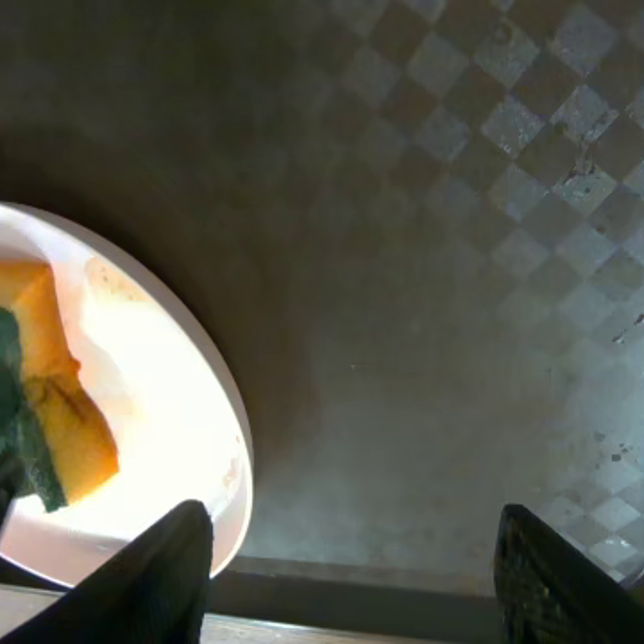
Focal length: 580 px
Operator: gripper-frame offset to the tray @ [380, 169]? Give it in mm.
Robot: The gripper should go 8 millimeters right, 41 millimeters up and 100 millimeters forward.
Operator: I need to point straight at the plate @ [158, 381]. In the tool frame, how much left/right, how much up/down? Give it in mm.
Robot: You'd move 75 millimeters left and 45 millimeters down.
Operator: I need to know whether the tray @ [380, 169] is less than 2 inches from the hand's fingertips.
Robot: nope
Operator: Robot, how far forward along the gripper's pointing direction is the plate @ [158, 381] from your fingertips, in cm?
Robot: About 12.4 centimeters.
